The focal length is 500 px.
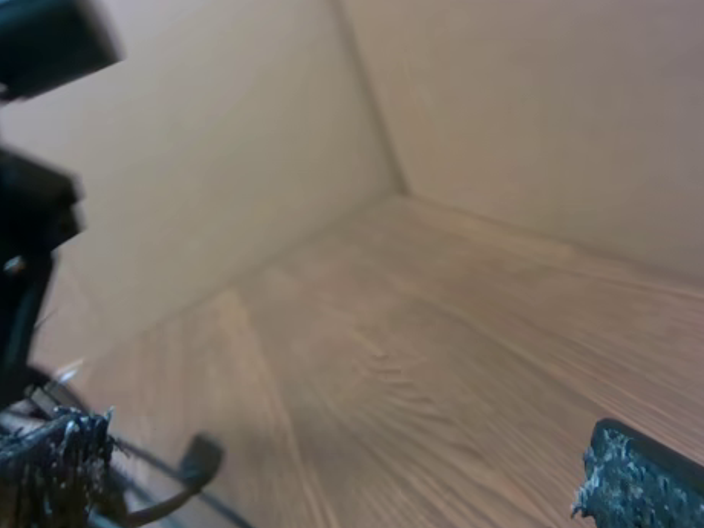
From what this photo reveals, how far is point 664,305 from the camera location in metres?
0.432

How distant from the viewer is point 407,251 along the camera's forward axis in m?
0.753

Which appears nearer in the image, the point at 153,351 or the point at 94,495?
the point at 94,495

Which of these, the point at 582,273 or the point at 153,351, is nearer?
the point at 582,273

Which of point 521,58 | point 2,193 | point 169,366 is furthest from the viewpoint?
point 169,366

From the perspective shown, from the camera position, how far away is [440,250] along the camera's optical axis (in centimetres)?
70.8

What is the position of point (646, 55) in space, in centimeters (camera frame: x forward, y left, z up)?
(38.7, -23.1, 16.3)

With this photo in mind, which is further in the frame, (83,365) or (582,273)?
(83,365)

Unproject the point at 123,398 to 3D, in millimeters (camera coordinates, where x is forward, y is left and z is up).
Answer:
(720, 333, -196)

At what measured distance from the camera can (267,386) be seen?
23.10 inches

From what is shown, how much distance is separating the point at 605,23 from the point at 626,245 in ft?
0.706

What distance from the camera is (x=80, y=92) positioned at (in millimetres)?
784

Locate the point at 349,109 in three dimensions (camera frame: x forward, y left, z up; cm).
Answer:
(94.6, 0.4, 29.5)

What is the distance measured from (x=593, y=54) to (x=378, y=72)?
1.544ft

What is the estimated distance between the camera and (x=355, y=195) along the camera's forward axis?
998 mm

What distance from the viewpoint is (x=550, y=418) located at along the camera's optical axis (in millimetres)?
379

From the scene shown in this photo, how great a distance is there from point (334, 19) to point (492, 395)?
29.44 inches

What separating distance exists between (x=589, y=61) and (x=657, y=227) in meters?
0.163

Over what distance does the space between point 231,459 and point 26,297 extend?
1.058ft

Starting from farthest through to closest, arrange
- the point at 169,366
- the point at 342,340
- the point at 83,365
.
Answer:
the point at 83,365
the point at 169,366
the point at 342,340

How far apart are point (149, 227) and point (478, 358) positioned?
0.640 m

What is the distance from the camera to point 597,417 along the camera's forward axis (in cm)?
36.4

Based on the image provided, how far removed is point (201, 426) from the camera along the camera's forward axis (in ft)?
1.867
